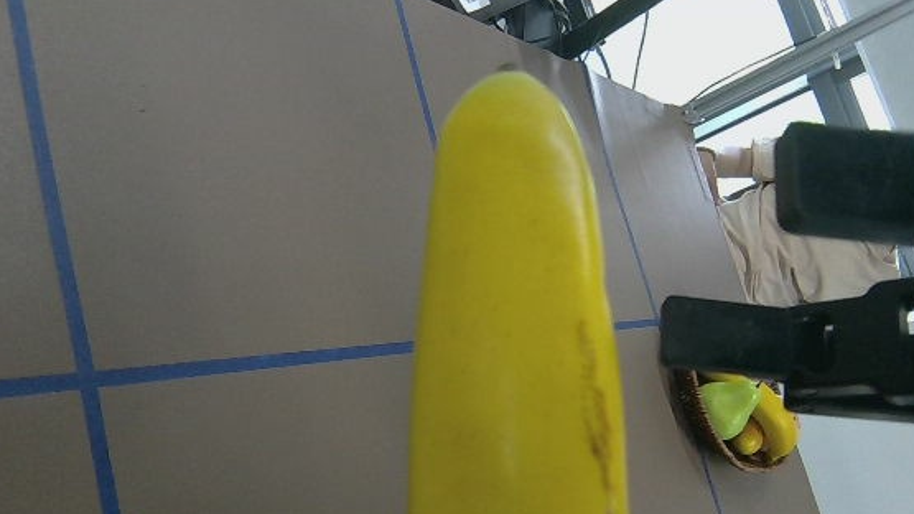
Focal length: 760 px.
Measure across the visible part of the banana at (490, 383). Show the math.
True size ≈ 3.7 cm
Edges: (415, 383), (618, 383)
Size in pixels = 618 - 415 = 203 px
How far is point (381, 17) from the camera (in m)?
0.79
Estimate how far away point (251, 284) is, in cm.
55.7
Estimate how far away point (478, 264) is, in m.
0.14
